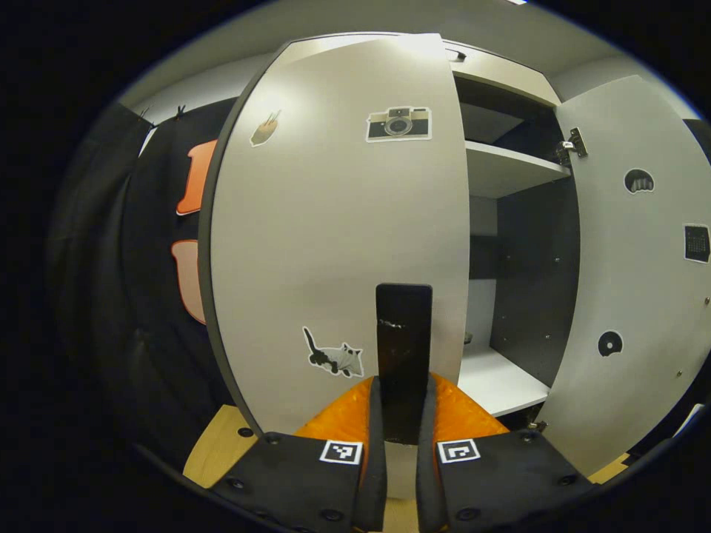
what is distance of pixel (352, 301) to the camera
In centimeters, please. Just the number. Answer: 15.0
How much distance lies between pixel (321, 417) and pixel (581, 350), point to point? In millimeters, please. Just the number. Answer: 243
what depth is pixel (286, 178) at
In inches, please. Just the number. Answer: 6.1
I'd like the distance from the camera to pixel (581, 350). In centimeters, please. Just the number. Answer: 13.7
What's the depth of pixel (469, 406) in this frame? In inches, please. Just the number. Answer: 3.1
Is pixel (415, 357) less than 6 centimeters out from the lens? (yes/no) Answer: no
